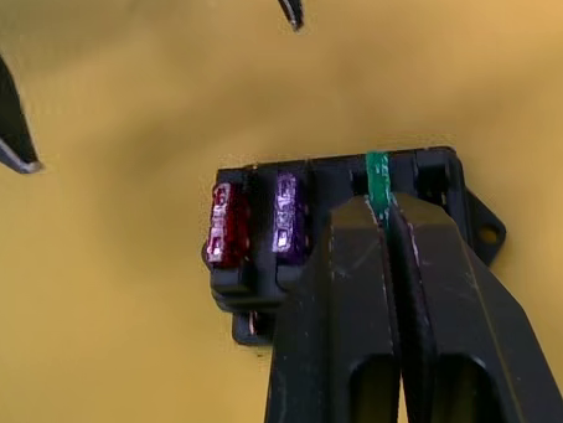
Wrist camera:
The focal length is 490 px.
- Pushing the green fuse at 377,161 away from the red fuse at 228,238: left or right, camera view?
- Right
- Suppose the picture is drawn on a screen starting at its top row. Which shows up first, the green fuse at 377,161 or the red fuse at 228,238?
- The green fuse
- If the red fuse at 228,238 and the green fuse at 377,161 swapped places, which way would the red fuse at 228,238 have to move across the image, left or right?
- Right
